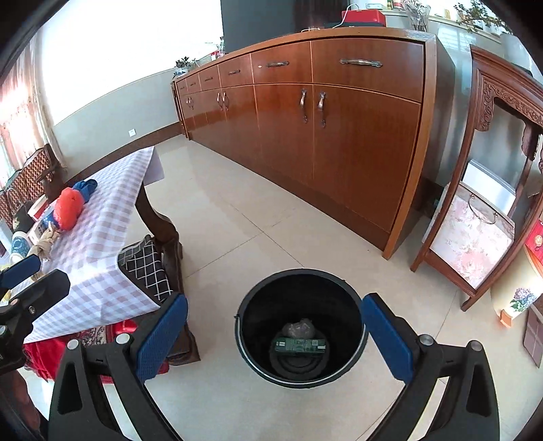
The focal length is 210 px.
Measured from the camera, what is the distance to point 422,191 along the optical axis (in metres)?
0.585

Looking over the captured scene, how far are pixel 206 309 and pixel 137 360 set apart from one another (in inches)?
25.16

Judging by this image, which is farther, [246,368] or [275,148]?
[275,148]

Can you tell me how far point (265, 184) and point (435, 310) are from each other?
3.415ft

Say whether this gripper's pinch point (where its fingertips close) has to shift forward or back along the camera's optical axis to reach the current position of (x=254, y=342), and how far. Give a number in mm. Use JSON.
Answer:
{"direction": "forward", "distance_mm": 290}

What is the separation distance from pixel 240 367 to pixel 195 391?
0.518ft

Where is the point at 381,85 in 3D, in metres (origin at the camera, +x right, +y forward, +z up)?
(0.295, 0.407, 0.406)

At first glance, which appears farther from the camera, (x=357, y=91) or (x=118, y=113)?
(x=118, y=113)

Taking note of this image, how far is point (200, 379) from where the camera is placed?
0.464m

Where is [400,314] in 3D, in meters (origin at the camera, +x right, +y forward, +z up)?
(0.410, 0.550, -0.262)

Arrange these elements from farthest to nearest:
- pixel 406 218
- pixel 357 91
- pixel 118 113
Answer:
1. pixel 118 113
2. pixel 406 218
3. pixel 357 91

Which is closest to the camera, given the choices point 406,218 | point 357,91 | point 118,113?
point 357,91

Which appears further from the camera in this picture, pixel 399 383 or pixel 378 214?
pixel 378 214

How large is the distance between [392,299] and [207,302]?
62.5 cm

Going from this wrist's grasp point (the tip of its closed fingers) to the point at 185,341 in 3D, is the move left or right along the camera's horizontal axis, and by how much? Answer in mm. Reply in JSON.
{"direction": "left", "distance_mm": 225}

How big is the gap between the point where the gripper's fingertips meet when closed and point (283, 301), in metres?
0.383

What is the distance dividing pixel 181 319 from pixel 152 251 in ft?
2.299

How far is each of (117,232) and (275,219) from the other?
0.717 metres

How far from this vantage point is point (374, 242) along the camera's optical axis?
29.61 inches

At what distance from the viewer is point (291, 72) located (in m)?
0.614

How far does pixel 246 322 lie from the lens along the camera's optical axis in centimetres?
38.2

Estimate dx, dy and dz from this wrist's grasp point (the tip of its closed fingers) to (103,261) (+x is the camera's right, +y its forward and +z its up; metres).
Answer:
(-0.225, 0.075, 0.001)

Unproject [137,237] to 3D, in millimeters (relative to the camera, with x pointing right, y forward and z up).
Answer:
(-738, 956, -20)

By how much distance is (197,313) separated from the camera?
626 millimetres

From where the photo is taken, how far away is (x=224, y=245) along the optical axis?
84.4cm

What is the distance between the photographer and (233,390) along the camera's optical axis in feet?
1.449

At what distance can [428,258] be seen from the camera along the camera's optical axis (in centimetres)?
57.9
